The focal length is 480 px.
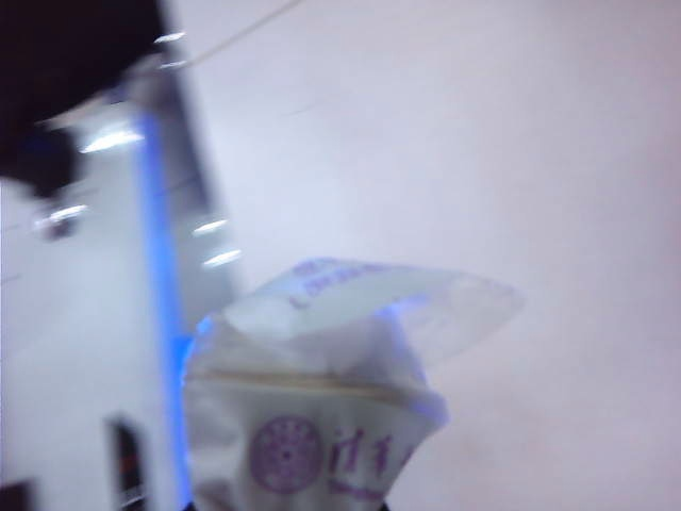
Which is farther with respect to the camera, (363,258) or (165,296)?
(165,296)

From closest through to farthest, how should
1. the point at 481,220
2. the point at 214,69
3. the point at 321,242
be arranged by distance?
the point at 481,220, the point at 321,242, the point at 214,69

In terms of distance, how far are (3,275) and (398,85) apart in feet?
1.275

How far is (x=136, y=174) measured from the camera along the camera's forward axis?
0.421m

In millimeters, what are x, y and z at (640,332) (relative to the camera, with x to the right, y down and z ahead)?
(163, 44, 271)

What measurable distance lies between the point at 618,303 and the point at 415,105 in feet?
0.606

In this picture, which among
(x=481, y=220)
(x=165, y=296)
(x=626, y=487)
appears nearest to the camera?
(x=626, y=487)

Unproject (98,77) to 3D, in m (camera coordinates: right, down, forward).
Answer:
(-0.243, -0.173, 0.476)

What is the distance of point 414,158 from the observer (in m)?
0.338

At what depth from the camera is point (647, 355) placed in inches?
10.52

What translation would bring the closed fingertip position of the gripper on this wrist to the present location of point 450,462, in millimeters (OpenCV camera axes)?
(70, 86, 190)

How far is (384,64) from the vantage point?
36.3cm

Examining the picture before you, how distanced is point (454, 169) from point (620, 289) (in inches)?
4.86

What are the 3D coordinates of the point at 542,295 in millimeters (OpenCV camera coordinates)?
(117, 25, 291)

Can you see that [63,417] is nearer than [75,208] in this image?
Yes

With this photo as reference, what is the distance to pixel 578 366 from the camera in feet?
0.908

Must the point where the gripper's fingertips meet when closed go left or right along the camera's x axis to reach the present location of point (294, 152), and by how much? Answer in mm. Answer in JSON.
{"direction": "left", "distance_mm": 31}

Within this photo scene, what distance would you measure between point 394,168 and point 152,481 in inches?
11.06

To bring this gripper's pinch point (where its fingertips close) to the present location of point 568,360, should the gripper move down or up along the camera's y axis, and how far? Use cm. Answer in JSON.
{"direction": "down", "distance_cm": 2.4}

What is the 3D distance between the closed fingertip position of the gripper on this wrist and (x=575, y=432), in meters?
0.229

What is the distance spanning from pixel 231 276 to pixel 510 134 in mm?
221

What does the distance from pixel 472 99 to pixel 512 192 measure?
0.073 metres

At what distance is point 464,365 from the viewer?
296mm

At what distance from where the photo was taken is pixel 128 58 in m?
0.466

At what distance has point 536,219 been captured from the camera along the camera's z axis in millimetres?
302

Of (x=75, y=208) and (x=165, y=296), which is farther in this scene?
(x=75, y=208)

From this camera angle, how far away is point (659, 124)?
29.1 centimetres
